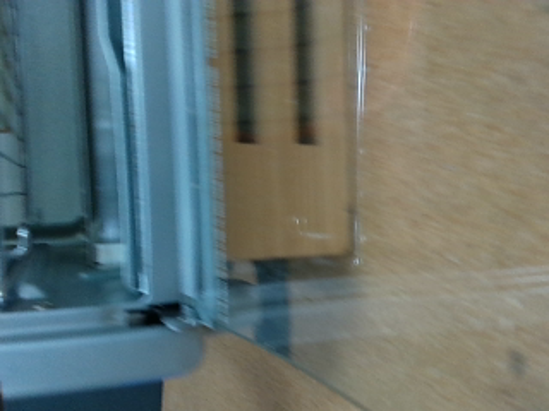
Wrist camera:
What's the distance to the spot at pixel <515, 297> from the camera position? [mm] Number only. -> 141
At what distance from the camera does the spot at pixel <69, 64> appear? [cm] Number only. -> 37.7
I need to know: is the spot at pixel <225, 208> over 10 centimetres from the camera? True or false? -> True.
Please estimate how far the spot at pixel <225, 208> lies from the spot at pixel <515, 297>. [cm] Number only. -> 10.3
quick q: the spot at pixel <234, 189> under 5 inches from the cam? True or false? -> False.
